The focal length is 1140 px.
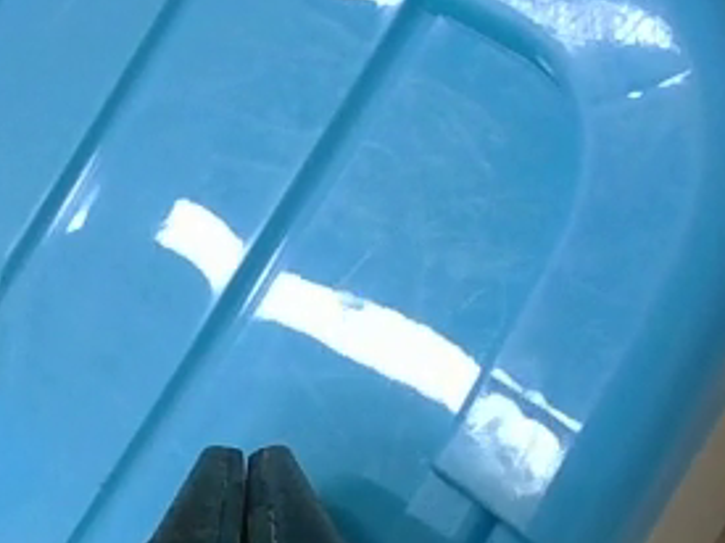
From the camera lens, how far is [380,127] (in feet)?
0.52

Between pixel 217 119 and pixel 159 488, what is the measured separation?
55 millimetres

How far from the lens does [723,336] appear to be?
0.426 feet

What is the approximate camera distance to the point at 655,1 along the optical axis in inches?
5.49

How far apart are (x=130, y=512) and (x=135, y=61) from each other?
0.07m

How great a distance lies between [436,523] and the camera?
13.4cm

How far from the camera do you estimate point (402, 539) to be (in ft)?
0.45

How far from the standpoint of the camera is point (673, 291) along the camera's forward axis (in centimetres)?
12.9

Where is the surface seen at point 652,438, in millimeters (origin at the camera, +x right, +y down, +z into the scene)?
(32, 19, 128)

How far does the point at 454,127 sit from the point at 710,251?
1.56 inches

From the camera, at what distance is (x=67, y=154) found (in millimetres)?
184

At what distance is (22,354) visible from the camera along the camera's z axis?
177 millimetres

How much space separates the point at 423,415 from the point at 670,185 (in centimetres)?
4.0

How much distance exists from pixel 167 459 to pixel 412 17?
0.231 ft

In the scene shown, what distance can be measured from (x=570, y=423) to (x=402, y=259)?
0.115ft

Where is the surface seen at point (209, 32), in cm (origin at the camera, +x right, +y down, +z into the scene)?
(-2.4, -3.6, 17.7)

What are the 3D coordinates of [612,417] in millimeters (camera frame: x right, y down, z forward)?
(27, 16, 127)

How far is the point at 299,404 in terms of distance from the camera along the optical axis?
0.498 feet
